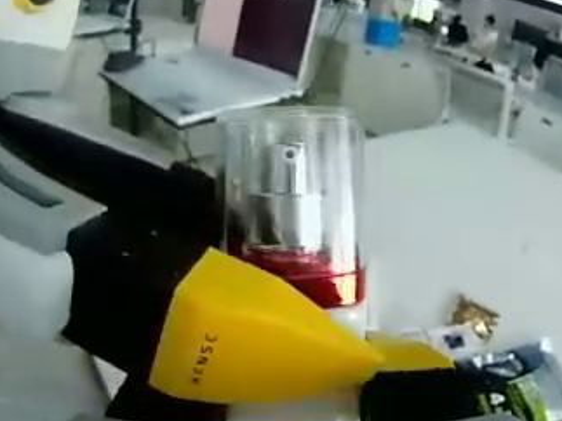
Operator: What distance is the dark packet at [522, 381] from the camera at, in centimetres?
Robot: The depth is 30.0 cm.
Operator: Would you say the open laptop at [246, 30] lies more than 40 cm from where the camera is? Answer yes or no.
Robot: Yes.
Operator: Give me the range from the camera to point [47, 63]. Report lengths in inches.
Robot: Depth: 4.2 in.
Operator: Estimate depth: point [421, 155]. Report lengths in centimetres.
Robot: Looks like 82.0 cm.
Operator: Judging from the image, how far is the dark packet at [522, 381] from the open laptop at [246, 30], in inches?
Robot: Straight line: 29.0 in.
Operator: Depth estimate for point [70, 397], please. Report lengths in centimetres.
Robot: It's 25.0 cm away.
